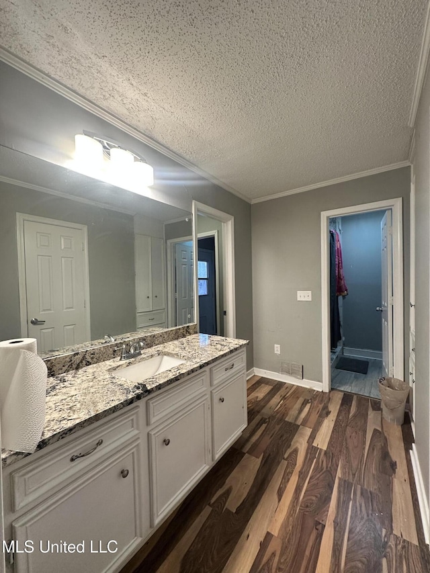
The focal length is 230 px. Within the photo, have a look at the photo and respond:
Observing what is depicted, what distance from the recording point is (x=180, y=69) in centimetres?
123

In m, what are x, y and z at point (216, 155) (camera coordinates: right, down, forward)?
(0.02, -1.19, 2.09)

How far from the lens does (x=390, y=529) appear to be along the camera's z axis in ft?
4.00

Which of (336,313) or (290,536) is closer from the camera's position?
(290,536)

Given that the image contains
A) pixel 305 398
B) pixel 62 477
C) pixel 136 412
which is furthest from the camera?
pixel 305 398

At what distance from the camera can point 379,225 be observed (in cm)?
373

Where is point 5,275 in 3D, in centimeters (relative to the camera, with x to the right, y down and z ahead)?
(-103, -5, 114)

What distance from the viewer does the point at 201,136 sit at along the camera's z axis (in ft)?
5.94

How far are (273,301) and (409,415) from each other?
171cm

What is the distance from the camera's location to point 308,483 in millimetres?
1512

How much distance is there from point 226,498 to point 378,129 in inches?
108

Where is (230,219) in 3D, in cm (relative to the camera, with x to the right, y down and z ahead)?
(19, -82, 283)

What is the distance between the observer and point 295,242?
2.88 metres

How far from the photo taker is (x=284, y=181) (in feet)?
8.61

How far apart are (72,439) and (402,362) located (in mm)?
2803

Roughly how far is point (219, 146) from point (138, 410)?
2.01m

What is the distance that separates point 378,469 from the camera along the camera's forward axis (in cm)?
160

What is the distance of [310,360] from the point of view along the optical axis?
2799 mm

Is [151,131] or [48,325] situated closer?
[48,325]

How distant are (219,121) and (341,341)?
3.87m

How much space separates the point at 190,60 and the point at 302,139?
1.06 meters

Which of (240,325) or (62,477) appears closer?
(62,477)

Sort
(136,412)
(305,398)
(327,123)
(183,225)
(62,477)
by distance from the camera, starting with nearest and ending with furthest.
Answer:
1. (62,477)
2. (136,412)
3. (327,123)
4. (183,225)
5. (305,398)
